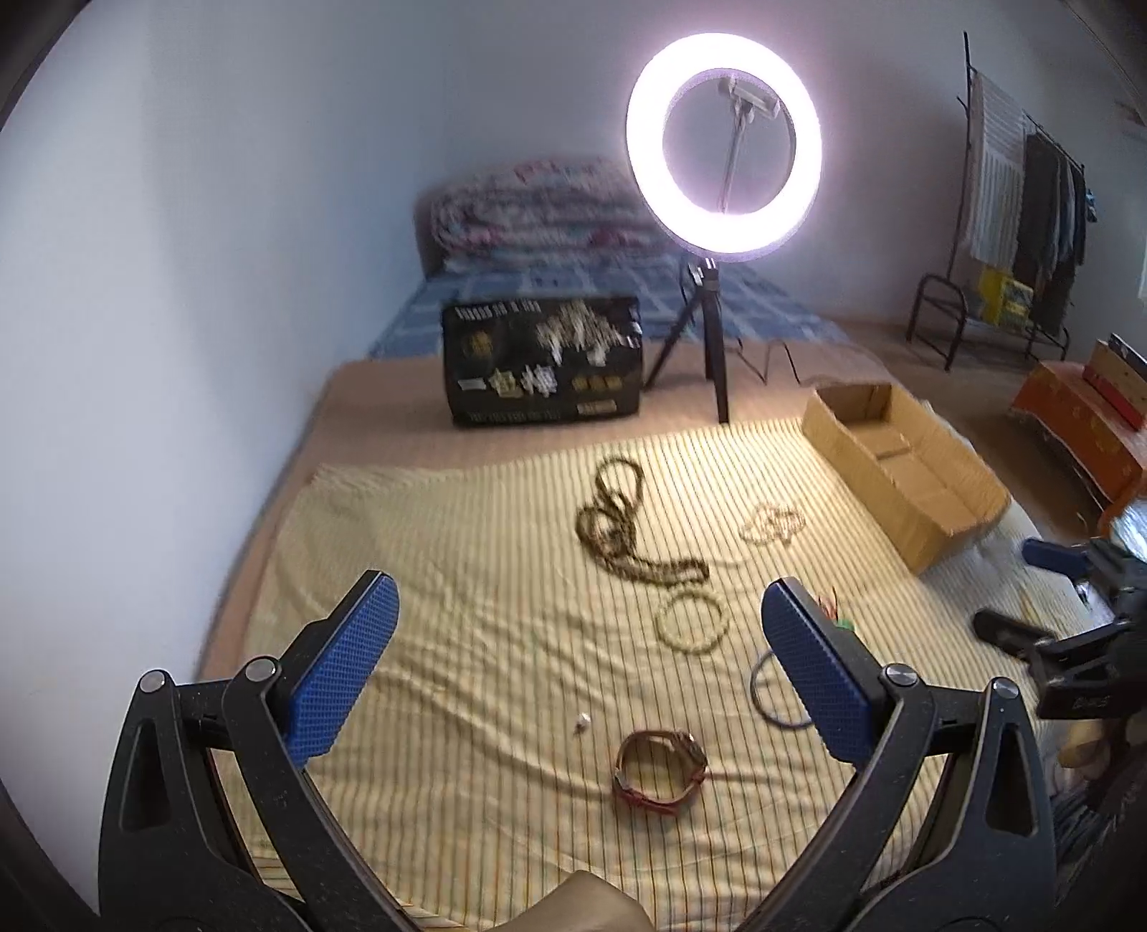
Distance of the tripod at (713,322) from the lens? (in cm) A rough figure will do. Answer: Approx. 51 cm.
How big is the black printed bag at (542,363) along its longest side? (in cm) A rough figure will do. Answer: Approx. 23 cm.
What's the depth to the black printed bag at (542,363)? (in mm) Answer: Approx. 505 mm.
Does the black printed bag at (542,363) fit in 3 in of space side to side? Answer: No.
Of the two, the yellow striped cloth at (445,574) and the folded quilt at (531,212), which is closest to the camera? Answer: The yellow striped cloth.
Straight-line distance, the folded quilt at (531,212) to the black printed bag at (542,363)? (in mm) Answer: Approx. 823 mm.
